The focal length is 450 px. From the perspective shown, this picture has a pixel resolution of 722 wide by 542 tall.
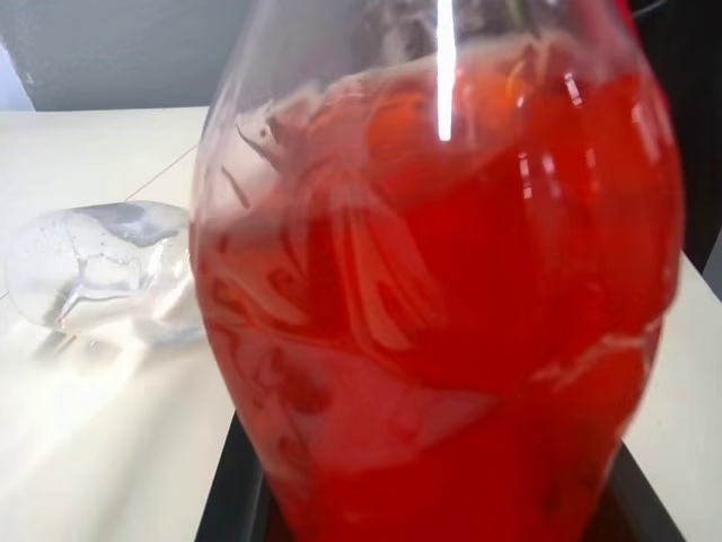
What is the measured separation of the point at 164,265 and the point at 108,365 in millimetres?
56

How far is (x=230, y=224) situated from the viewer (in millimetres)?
159

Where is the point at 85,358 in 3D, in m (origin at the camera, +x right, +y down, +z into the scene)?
(-0.141, 0.044, 0.225)

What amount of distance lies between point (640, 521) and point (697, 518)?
11.9 centimetres

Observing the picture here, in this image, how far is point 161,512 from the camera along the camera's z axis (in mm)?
160

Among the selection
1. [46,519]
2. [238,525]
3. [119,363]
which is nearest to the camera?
[238,525]

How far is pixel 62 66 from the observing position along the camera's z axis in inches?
23.98

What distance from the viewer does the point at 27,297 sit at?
0.210 m

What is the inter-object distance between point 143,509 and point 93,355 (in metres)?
0.098

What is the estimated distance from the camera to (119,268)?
0.711 feet

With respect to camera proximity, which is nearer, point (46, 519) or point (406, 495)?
point (406, 495)

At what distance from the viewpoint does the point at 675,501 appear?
0.150 meters

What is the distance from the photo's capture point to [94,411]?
19.9 cm

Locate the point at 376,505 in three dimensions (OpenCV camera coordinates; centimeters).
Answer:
(0.2, 3.1, 5.8)

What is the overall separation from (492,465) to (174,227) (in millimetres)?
215

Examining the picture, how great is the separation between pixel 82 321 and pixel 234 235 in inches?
4.77

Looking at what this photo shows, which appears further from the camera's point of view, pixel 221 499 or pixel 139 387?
pixel 139 387

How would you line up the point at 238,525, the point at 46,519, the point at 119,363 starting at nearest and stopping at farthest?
1. the point at 238,525
2. the point at 46,519
3. the point at 119,363

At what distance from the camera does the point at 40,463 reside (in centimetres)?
18.0

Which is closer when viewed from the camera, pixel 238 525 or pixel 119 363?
pixel 238 525

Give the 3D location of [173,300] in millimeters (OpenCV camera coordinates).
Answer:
(-95, 14, 224)

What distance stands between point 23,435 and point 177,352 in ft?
0.232

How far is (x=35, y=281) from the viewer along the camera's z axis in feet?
0.681
